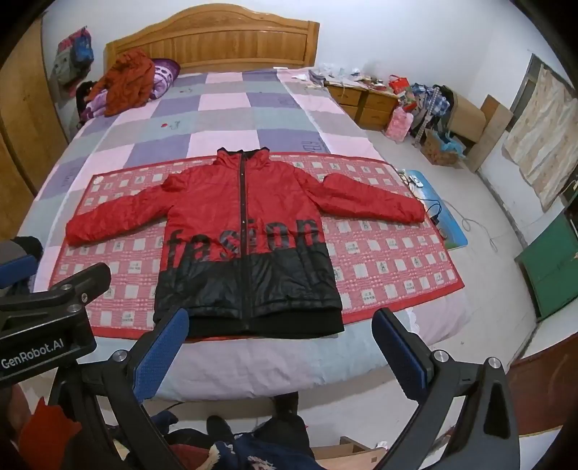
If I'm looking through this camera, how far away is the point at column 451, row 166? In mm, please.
The camera is 2185 millimetres from the point at column 451, row 166.
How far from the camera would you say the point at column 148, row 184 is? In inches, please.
29 inches from the camera.
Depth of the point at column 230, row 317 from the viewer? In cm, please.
I'd say 47 centimetres.
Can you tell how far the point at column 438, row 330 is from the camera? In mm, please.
It's about 563 millimetres away.
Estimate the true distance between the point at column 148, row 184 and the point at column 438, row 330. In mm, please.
Approximately 1162 millimetres.
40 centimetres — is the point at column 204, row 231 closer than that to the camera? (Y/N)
N.
